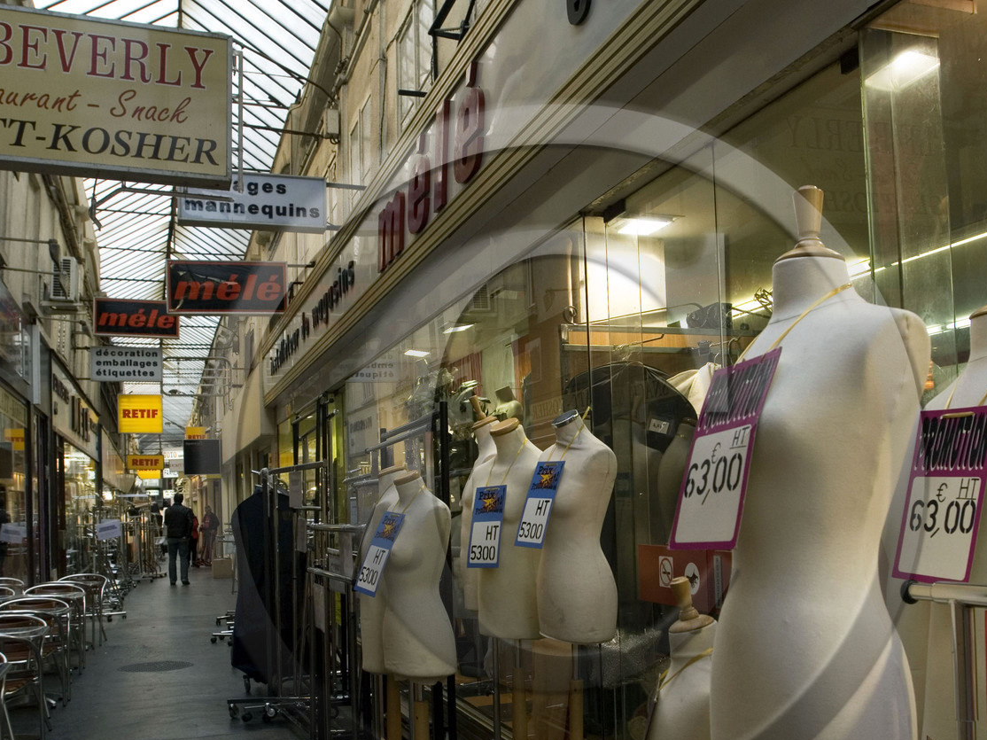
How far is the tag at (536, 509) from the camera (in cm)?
346.0
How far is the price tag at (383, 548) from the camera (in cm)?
340.0
